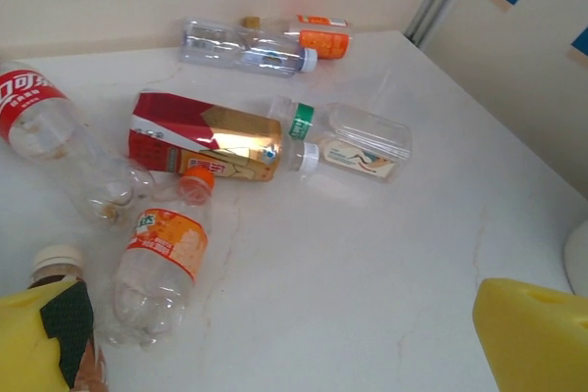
Q: To tow the red-capped cola bottle located at <29, 118> further from the centre of the photo, which side of it should the rope be tied to, left or right?
A: left
Q: Gust hitting the brown bottle located at <60, 267> on its outward-facing side: would it move right or left in the photo?
A: right
